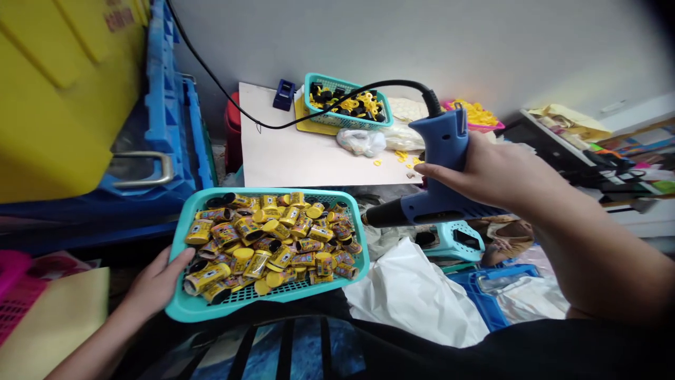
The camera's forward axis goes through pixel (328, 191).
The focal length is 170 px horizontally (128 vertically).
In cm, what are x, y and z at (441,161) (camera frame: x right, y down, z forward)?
(13.2, -4.7, 19.3)

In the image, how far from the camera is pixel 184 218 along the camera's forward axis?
27.6 centimetres

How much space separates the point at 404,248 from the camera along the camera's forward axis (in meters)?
0.665

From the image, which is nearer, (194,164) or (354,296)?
(194,164)

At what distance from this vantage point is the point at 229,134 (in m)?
0.631

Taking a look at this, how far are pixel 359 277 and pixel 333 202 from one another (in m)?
0.228

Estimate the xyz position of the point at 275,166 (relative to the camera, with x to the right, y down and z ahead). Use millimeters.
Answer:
(-165, -108, 528)

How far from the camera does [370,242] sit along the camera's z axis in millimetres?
572

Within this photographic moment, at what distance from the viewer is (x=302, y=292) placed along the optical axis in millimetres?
299

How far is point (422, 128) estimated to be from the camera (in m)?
0.175

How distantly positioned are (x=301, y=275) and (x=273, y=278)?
2.59 inches

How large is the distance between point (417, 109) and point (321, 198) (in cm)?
83.6

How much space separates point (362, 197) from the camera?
32.60 inches

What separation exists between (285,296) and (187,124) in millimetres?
617

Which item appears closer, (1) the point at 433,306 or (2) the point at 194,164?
(2) the point at 194,164

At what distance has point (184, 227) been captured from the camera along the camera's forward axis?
0.892 feet

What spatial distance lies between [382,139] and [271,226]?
604mm

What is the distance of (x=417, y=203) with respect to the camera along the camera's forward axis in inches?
9.98

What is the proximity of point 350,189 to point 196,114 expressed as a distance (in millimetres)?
697

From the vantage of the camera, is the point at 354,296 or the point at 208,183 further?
the point at 354,296

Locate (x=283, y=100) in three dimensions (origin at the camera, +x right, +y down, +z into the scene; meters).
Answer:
(-0.165, -0.444, 0.608)
